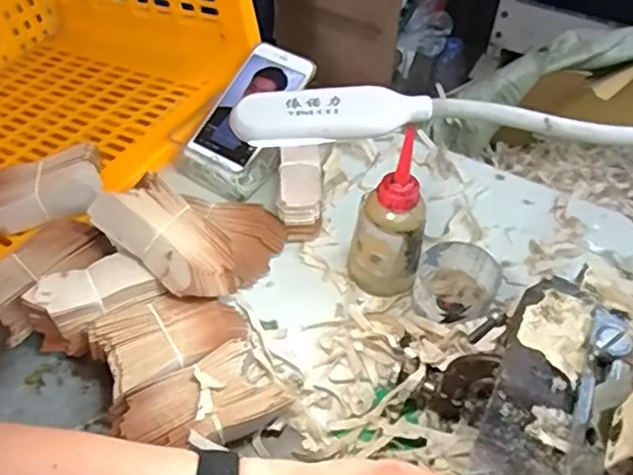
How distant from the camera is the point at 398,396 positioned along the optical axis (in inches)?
19.41

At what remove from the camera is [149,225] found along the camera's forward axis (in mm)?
488

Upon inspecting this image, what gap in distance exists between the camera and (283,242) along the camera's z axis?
0.588m

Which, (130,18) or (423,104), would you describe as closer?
(423,104)

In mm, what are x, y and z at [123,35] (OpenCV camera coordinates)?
(-279, -291, 870)

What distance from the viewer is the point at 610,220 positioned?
0.646 meters

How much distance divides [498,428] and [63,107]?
63.2 cm

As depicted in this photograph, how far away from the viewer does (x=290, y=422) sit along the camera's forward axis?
0.502 meters

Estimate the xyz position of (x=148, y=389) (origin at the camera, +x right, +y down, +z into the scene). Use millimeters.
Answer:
(-128, 115, 469)

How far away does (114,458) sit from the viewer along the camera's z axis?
12.03 inches

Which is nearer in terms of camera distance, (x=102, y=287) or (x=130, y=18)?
(x=102, y=287)

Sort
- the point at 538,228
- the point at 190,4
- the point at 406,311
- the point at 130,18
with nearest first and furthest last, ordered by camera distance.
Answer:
the point at 406,311
the point at 538,228
the point at 190,4
the point at 130,18

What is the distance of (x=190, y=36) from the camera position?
0.778 meters

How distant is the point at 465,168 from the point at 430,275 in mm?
158

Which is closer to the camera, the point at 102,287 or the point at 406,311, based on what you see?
the point at 102,287

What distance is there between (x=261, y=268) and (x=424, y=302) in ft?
0.493

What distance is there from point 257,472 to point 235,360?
0.167 meters

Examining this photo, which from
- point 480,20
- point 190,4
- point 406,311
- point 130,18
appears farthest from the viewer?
point 480,20

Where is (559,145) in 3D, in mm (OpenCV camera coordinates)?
(472, -179, 1237)

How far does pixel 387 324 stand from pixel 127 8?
566 millimetres

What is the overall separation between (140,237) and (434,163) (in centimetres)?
33.5

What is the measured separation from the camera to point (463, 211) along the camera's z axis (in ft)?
2.096

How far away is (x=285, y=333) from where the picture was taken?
551 mm
